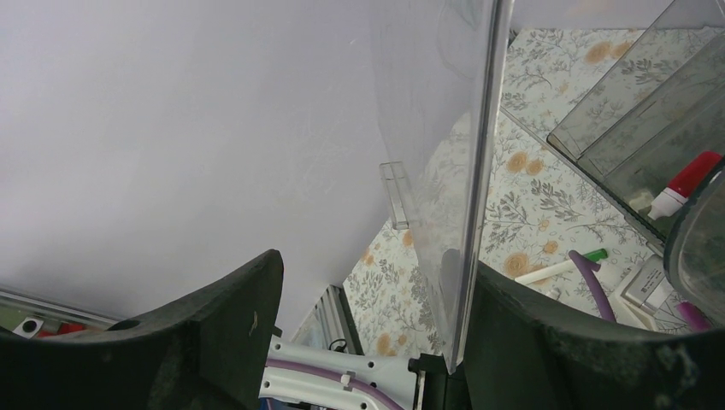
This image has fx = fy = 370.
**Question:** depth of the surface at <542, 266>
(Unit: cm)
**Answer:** About 48.8 cm.

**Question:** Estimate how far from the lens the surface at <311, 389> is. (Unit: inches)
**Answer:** About 13.1 in.

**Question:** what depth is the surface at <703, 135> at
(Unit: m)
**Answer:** About 0.394 m.

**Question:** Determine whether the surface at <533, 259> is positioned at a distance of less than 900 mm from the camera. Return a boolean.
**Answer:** True

